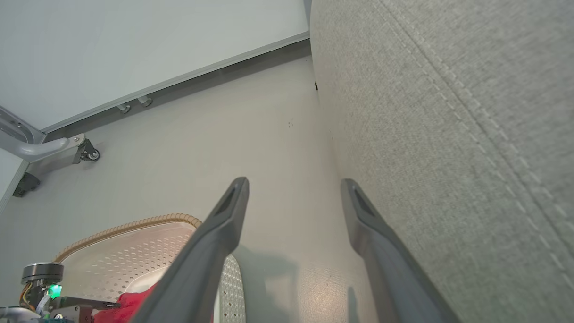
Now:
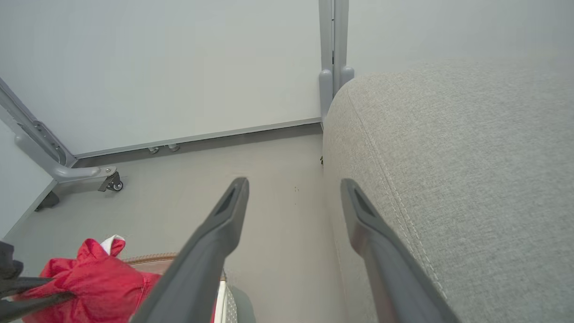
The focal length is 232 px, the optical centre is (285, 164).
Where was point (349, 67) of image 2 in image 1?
out of view
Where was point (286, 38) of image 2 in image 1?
out of view
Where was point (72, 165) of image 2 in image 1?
[42, 141]
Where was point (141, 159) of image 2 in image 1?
[114, 122]
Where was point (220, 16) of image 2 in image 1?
out of view
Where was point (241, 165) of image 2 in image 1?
[225, 109]
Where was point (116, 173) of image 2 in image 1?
[86, 140]
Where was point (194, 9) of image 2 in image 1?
out of view
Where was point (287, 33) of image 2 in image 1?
out of view
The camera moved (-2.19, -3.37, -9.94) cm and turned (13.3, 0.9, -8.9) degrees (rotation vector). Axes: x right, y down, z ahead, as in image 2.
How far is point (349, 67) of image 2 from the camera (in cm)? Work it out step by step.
Match in image 1: out of view, so can't triangulate
Depth ≈ 68.3 cm
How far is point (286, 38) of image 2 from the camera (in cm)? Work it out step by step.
Match in image 1: out of view, so can't triangulate
Depth ≈ 62.8 cm
